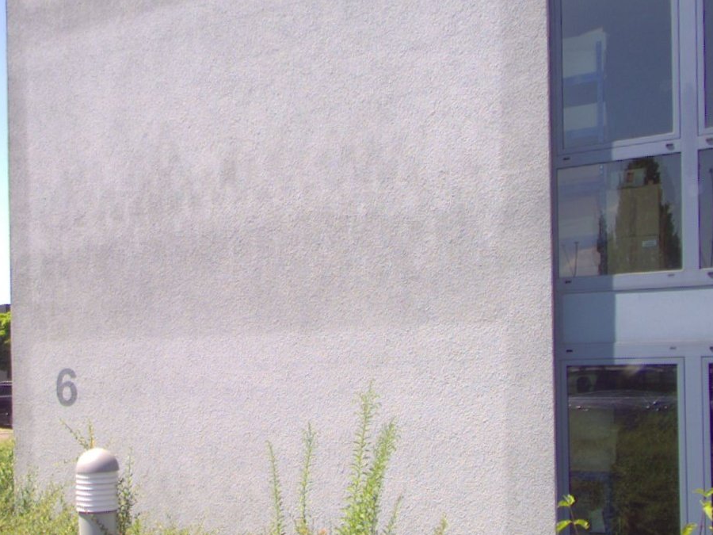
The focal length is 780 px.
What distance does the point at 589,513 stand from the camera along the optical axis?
263 inches

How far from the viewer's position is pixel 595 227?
7.11 metres

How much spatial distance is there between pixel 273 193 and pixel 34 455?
390 cm

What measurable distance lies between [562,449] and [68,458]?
196 inches

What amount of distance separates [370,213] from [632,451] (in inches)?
181

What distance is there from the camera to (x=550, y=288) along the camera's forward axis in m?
6.54

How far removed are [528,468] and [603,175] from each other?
2.59m

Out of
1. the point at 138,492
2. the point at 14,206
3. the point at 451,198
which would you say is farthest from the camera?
the point at 14,206

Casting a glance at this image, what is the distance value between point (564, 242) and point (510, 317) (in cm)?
75

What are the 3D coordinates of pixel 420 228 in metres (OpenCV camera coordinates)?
(0.51, -0.30, 6.90)

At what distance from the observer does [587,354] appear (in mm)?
6527

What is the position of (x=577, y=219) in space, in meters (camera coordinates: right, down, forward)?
(1.83, -0.37, 7.19)

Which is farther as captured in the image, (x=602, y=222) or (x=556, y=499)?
(x=602, y=222)

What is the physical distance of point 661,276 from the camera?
6.44m

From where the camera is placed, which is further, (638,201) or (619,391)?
(619,391)

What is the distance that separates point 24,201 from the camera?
844cm

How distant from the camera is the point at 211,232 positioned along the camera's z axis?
7.59 metres

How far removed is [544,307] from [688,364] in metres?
1.07

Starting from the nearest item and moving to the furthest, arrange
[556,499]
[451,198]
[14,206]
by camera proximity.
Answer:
[556,499] < [451,198] < [14,206]

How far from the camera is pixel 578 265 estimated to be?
7237 mm

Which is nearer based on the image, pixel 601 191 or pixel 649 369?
pixel 649 369

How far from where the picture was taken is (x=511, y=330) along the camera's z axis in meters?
6.60

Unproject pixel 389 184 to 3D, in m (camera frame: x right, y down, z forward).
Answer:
(0.26, -0.68, 7.04)
